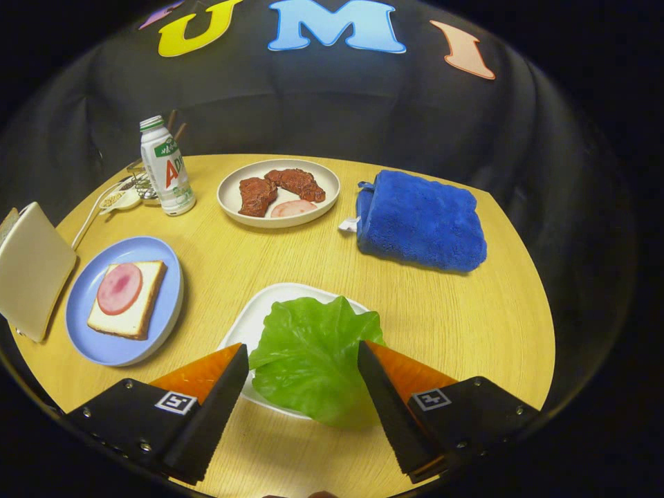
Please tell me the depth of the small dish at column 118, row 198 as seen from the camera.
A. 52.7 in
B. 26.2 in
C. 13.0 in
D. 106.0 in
C.
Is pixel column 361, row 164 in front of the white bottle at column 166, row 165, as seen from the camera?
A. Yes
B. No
B.
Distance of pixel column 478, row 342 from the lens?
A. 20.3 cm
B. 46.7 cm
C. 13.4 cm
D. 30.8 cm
A.
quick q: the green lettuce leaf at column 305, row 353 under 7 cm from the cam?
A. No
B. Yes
A.
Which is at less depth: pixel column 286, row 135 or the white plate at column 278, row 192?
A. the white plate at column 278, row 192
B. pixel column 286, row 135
A.
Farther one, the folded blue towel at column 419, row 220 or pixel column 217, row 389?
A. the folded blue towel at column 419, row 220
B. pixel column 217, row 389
A.
